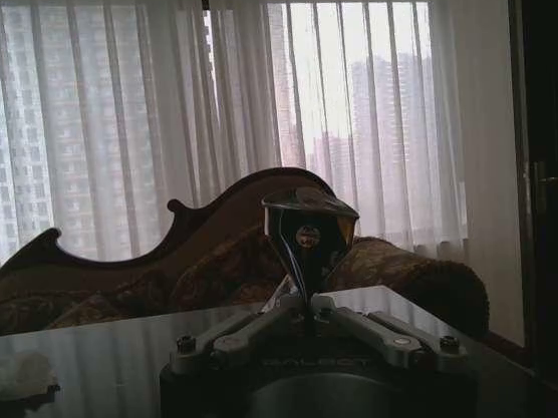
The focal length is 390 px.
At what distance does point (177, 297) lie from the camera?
1.592 m

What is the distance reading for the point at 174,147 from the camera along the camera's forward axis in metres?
2.409

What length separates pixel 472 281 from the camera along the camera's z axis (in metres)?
1.124

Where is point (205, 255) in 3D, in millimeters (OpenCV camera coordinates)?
(-335, 210, 1795)

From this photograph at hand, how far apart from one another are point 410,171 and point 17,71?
248.9cm

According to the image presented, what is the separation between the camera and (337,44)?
2.568m

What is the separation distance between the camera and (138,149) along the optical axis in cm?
237.3

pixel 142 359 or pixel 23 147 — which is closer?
pixel 142 359

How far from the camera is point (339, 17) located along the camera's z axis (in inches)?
100.72

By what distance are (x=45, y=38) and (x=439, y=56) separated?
2.484 m

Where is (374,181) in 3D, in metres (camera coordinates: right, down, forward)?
(0.643, -0.182, 2.626)

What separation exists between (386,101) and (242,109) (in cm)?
97.1

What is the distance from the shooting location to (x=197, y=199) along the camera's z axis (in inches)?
96.14

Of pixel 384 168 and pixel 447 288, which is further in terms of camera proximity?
pixel 384 168

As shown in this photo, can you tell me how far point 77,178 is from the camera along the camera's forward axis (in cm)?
231.8

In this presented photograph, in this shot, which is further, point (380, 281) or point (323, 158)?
point (323, 158)

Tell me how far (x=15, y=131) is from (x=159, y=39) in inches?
38.71
